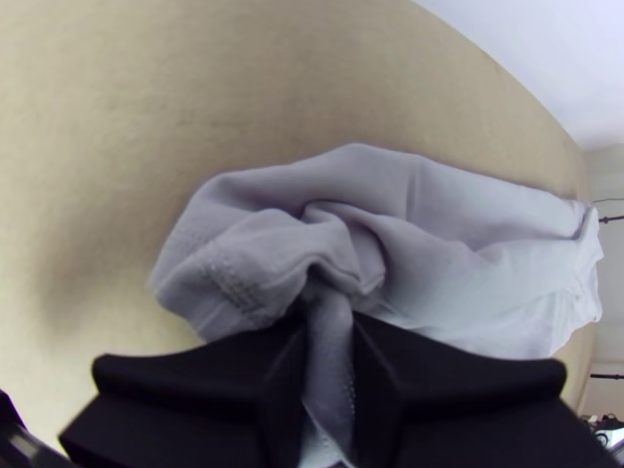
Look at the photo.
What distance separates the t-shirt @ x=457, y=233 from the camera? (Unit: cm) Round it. 16 centimeters
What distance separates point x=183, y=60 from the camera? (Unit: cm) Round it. 10 centimeters
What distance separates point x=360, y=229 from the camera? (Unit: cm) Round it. 11 centimeters
